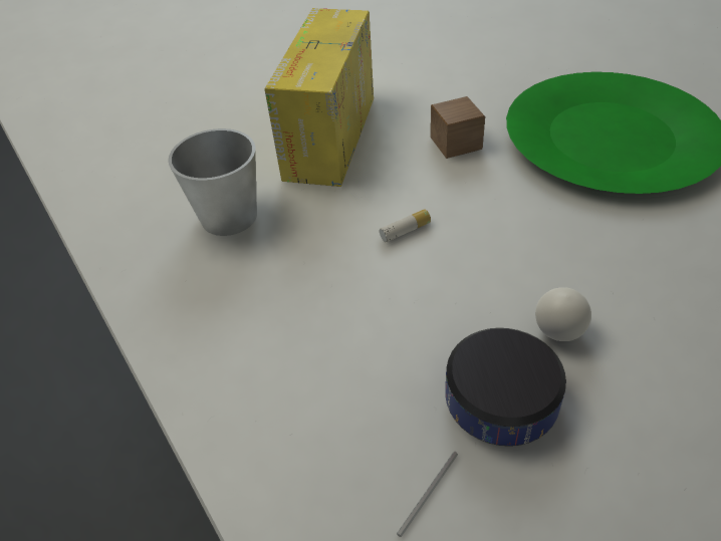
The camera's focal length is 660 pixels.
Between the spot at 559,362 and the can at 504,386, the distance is 47 millimetres.
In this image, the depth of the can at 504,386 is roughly 459 millimetres.
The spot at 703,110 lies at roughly 714 millimetres from the camera.
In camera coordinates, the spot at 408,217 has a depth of 621 millimetres.
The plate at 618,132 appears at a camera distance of 712 millimetres.
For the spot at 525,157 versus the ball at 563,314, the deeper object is the spot at 525,157.
